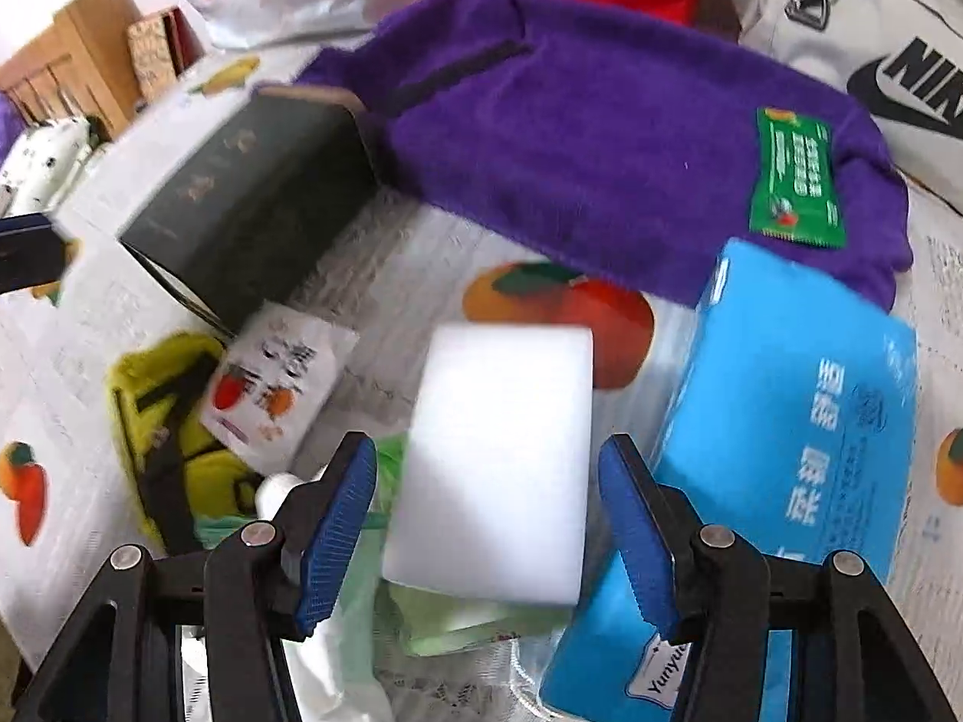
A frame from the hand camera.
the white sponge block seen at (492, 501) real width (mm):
46
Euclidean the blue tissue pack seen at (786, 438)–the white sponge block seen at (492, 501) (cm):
8
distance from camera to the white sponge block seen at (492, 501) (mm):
107
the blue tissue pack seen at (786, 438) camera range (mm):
107
